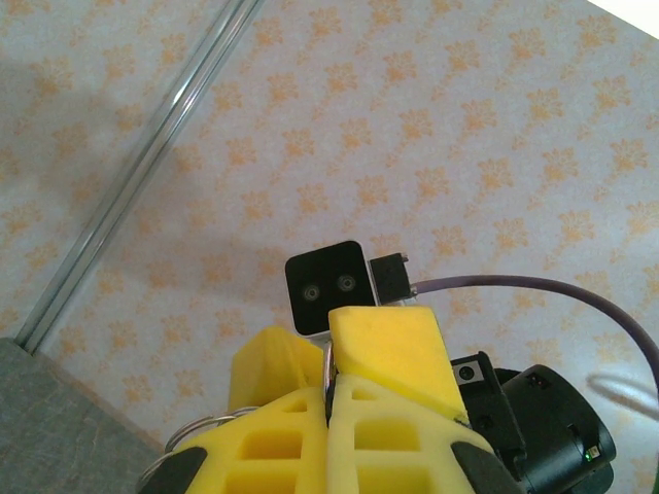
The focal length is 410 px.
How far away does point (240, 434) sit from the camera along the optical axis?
0.229 feet

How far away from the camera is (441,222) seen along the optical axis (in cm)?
63.9

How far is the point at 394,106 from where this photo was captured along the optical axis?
0.65 metres

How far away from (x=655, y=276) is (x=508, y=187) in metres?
0.25

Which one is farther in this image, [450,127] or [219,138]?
[219,138]

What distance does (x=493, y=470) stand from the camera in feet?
0.18

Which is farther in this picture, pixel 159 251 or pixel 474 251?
pixel 159 251

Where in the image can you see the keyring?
[333,365]

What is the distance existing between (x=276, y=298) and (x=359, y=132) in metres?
0.30

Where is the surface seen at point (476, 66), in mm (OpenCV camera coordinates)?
(239, -286, 632)

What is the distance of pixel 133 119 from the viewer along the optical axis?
62.9 cm

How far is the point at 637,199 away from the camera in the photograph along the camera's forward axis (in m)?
0.60

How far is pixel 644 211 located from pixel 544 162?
0.533ft

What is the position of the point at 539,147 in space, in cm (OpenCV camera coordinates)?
(33.0, -15.4, 61.9)

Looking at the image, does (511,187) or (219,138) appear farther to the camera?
(219,138)

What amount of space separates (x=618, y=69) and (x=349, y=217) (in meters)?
0.46

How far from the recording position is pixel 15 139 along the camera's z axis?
47.5 centimetres

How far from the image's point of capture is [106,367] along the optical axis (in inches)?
27.60
